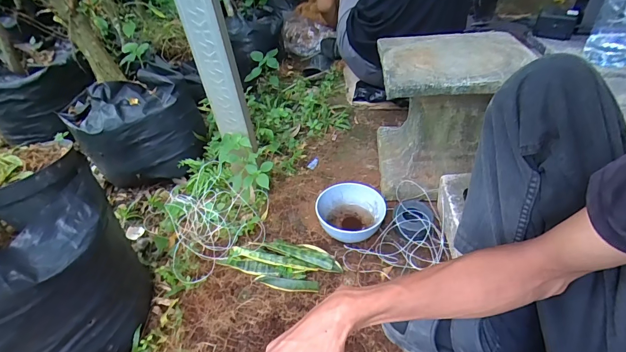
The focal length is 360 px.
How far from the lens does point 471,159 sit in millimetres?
847

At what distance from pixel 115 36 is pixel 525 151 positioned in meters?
1.62

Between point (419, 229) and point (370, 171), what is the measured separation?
0.26 meters

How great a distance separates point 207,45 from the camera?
0.71 metres

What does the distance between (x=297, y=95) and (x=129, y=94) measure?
589 mm

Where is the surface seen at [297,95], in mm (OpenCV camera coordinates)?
(-60, -303, 1341)

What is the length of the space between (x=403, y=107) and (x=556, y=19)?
18.79 inches

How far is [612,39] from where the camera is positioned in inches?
27.39

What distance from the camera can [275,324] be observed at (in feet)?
2.07

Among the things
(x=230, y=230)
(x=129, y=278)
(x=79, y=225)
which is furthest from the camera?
(x=230, y=230)

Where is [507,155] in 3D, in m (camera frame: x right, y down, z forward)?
(0.228, -0.024, 0.417)

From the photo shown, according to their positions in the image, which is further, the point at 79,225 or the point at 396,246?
the point at 396,246

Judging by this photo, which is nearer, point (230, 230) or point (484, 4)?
point (230, 230)

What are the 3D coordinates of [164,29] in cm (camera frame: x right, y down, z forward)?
(-58.7, -57.8, 140.7)

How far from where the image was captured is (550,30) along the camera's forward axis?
830mm

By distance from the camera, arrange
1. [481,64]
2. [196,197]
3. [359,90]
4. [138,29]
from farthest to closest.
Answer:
[138,29], [359,90], [196,197], [481,64]

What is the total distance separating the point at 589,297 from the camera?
1.206ft

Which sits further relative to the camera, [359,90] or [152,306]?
[359,90]

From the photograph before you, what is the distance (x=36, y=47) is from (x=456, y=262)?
1.57 metres

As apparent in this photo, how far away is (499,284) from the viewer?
0.37 metres

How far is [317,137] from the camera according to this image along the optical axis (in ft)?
3.65

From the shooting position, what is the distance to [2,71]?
1.16 meters

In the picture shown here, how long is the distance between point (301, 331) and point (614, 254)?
0.944 feet
